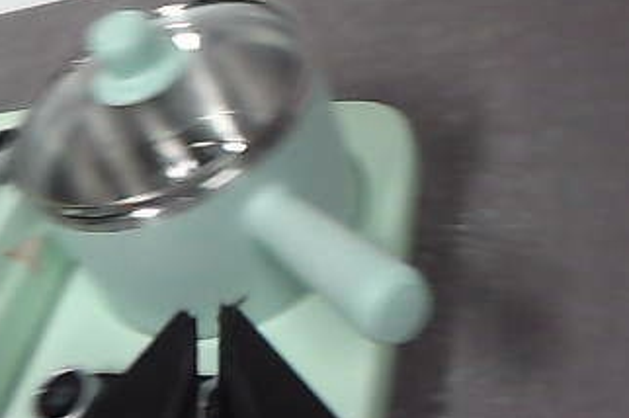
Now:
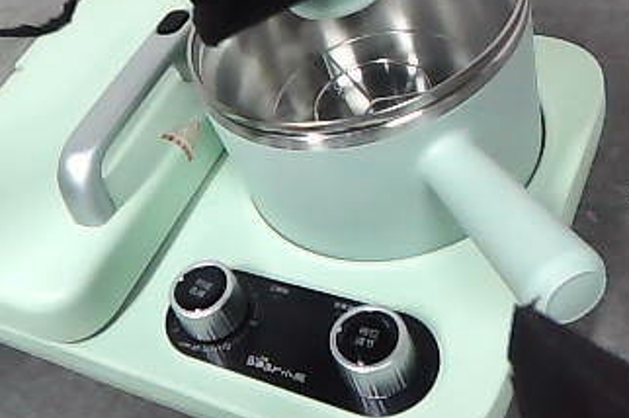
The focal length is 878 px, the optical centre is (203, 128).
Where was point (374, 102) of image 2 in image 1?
[199, 177]
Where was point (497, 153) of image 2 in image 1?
[318, 200]
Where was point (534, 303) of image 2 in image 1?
[372, 331]
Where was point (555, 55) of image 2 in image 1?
[363, 115]
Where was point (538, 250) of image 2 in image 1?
[358, 273]
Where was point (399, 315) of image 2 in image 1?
hidden
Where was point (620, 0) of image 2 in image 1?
[417, 65]
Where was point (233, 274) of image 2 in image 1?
[94, 377]
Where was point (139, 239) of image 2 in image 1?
out of view
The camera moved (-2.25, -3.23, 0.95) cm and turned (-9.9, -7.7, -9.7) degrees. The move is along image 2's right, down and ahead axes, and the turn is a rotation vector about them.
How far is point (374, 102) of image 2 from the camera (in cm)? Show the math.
Same point in image 1: (199, 177)
Lens distortion: small
With the camera's turn undone = (199, 177) rotated by (9.9, 7.7, 9.7) degrees = (322, 34)
Disparity in y = 34 - 102 = -68 px
Pixels from centre = 34 - 128 = -94 px
Depth = (focal length · move down - pixels from centre · move ahead) / disparity = (878 · (-3.23) - (-94) · 0.95) / (-68) = (-2835.94 - (-89.3)) / (-68) = -2746.64 / (-68) = 40.4 cm
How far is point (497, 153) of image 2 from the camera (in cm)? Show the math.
Same point in image 1: (318, 200)
Lens distortion: small
With the camera's turn undone = (318, 200) rotated by (9.9, 7.7, 9.7) degrees = (439, 77)
Disparity in y = 77 - 153 = -76 px
Pixels from centre = 77 - 128 = -51 px
Depth = (focal length · move down - pixels from centre · move ahead) / disparity = (878 · (-3.23) - (-51) · 0.95) / (-76) = (-2835.94 - (-48.45)) / (-76) = -2787.49 / (-76) = 36.7 cm
